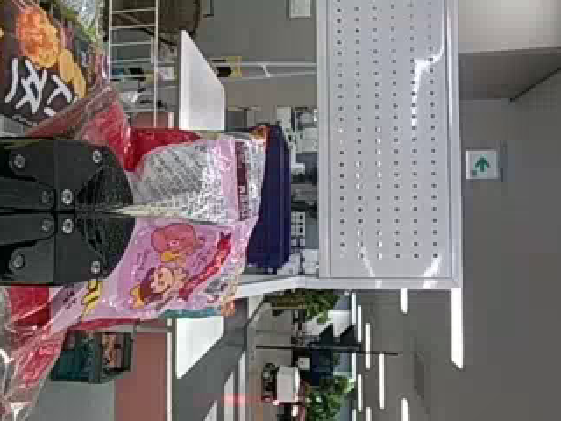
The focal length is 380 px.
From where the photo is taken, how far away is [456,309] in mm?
3817

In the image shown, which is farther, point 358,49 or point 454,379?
point 454,379

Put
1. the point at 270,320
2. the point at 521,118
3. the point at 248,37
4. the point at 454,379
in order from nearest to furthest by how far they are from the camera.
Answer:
the point at 248,37 < the point at 521,118 < the point at 454,379 < the point at 270,320

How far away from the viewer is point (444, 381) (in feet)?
13.797

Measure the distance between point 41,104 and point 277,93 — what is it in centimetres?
233.8

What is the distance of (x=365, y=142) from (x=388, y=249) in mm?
153

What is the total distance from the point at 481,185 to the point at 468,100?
0.661 metres

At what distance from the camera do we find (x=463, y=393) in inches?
146.22

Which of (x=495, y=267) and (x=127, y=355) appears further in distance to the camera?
(x=495, y=267)

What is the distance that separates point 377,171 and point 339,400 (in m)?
8.260

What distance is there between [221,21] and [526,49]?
1723 mm

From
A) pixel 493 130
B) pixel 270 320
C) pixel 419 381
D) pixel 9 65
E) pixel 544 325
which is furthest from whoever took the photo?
pixel 270 320

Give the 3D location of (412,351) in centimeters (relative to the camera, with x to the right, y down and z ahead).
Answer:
(176.1, 188.7, 517.0)

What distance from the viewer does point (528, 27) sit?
2089 mm

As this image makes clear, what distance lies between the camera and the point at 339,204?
0.542 m

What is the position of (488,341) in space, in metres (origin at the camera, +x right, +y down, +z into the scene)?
(1.724, 1.087, 3.241)

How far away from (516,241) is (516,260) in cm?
13.9

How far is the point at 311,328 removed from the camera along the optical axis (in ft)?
26.534

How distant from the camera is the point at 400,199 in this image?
1.758ft

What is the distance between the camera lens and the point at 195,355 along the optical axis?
1.394m

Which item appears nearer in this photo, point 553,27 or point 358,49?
point 358,49

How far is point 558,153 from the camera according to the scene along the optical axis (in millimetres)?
2332

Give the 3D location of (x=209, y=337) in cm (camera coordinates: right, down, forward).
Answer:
(-30.0, 53.3, 158.4)
